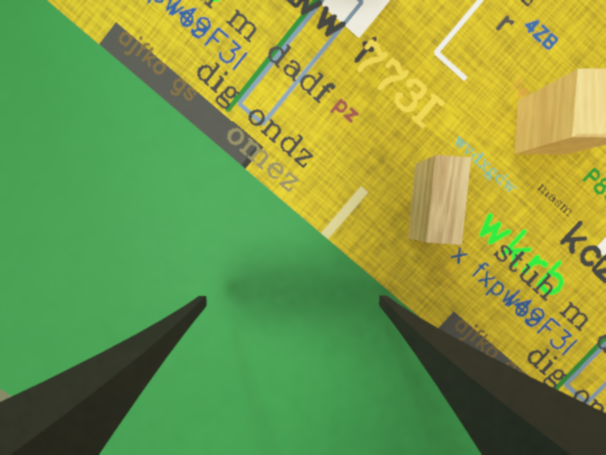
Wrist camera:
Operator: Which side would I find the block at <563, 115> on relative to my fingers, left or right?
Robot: right
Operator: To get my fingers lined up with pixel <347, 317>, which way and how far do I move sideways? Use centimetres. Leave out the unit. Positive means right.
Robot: 3.9
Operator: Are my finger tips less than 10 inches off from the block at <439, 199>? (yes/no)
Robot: yes
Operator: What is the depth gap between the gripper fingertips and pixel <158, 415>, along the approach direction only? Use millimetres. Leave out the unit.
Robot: 20
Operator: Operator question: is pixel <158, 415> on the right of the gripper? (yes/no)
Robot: no
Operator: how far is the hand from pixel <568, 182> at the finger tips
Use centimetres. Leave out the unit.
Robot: 20.7
